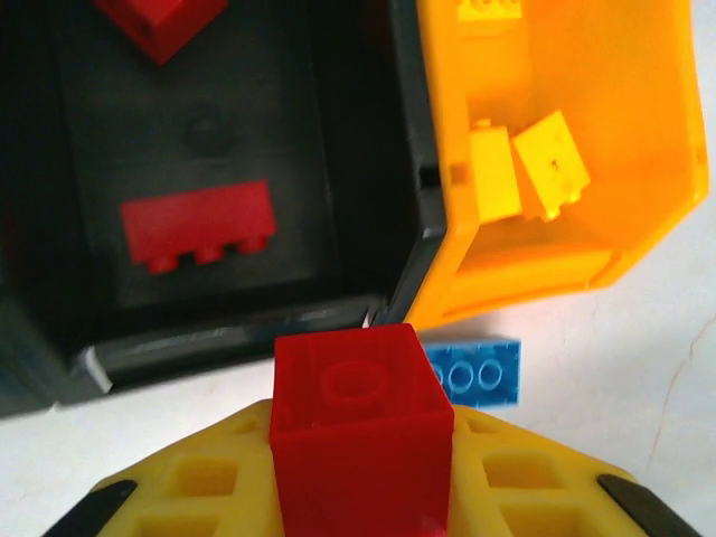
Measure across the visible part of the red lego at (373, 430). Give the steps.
True size ≈ 3.1 cm
Edges: (270, 430), (453, 430)
Apparent size = 453 - 270 = 183 px
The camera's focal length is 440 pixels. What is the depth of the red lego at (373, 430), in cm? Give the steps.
Depth = focal length × true size / apparent size = 440 × 3.1 / 183 = 7.5 cm
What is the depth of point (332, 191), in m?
0.194
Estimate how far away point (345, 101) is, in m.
0.166
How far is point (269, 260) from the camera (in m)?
0.189
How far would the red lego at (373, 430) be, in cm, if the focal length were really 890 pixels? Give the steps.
Depth = focal length × true size / apparent size = 890 × 3.1 / 183 = 15.1 cm
